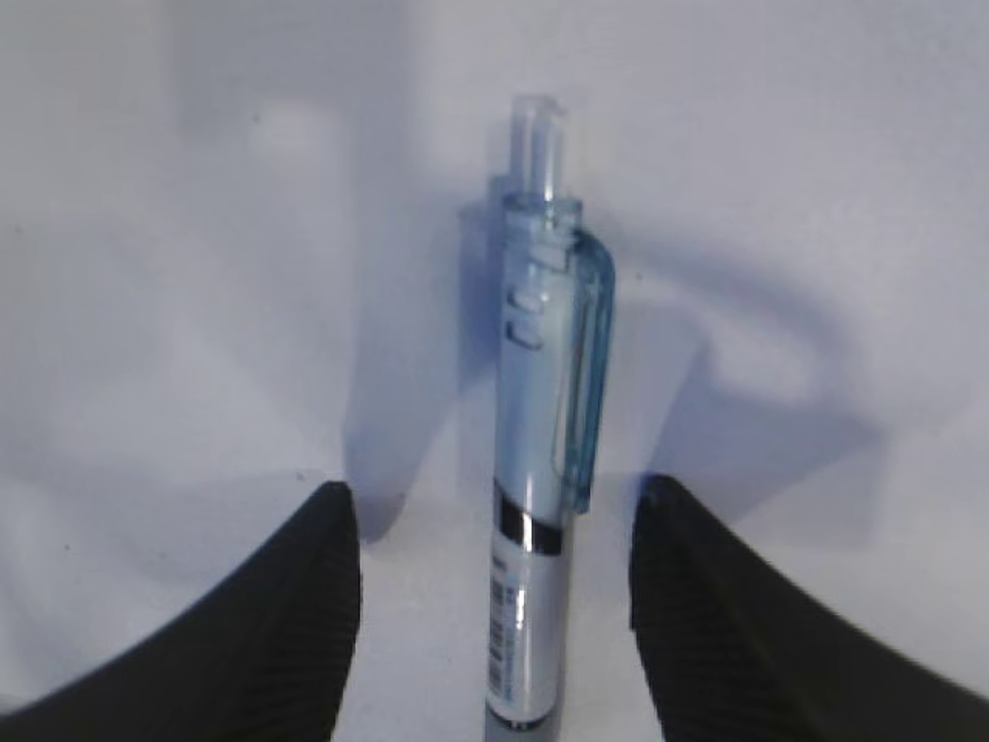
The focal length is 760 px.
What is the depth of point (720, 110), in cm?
9.8
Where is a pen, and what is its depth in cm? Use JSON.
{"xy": [558, 285], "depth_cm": 10.0}
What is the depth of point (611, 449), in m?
0.117
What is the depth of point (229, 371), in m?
0.120
